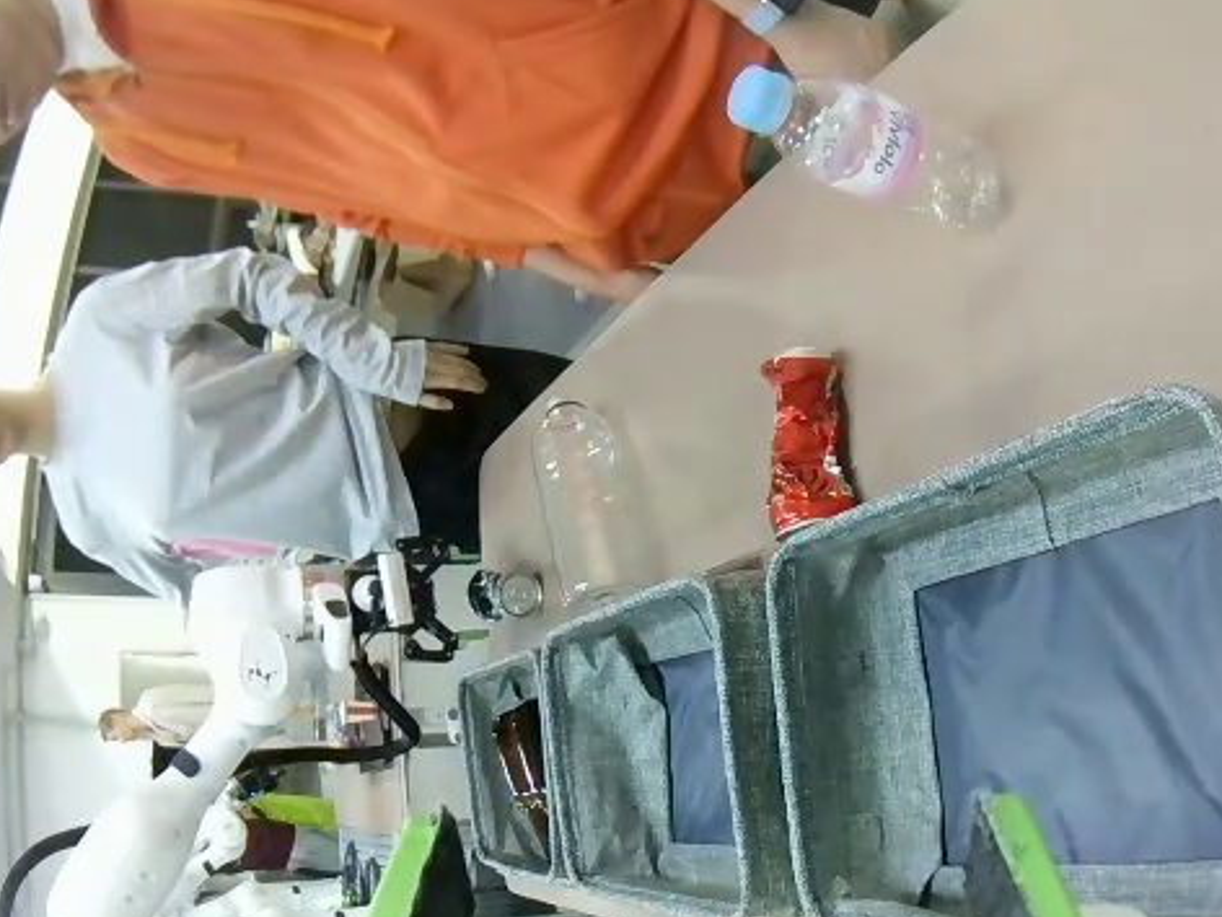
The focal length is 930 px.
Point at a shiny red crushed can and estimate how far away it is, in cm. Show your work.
Pixel: (809, 480)
Edge pixels: (774, 445), (843, 435)
Apparent size = √((843 - 774)² + (445 - 435)²) = 70 px
Real size ≈ 4.6 cm
Depth = focal length · real size / apparent size = 930 · 4.6 / 70 = 61.1 cm
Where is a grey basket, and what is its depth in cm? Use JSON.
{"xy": [1143, 457], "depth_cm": 39.0}
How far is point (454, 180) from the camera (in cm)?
73.7
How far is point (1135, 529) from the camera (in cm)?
40.4
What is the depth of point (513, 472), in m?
1.163
